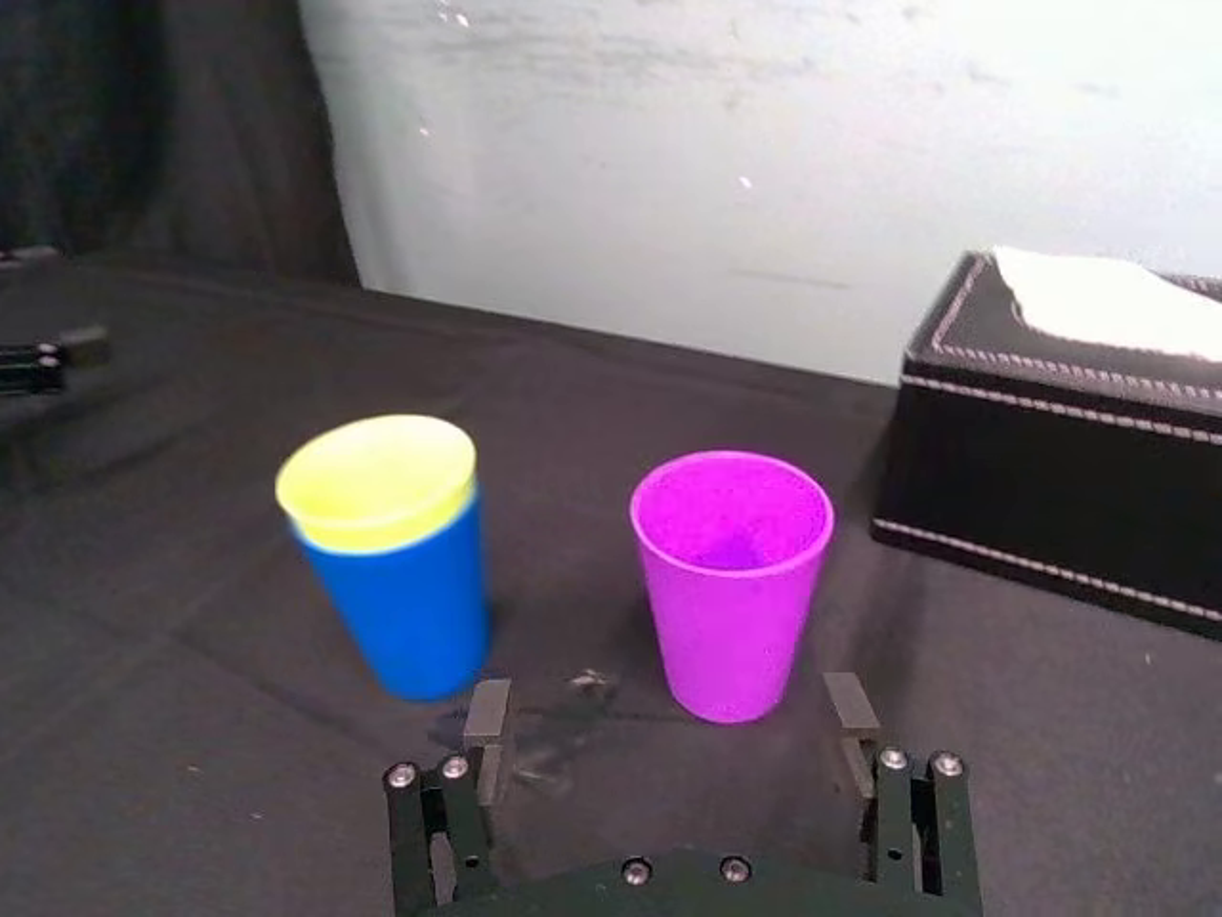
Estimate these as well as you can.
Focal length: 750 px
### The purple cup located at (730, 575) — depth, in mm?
216 mm.

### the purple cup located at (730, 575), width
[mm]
It measures about 55 mm.

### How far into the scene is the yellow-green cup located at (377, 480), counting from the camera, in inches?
Its depth is about 11.1 in.

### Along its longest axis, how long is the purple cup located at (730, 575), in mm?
92 mm or so.

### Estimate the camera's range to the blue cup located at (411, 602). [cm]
24.7 cm or so.

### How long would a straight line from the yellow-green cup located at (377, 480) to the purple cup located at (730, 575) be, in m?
They're about 0.142 m apart.

